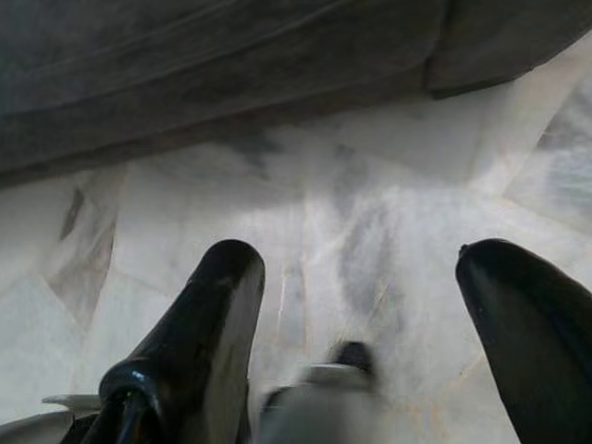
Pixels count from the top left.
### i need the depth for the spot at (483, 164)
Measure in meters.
0.634

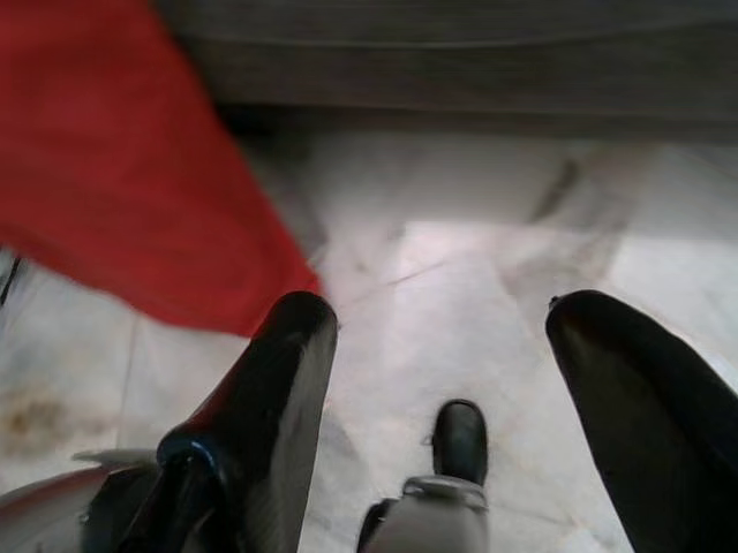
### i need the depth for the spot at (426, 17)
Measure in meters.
0.296

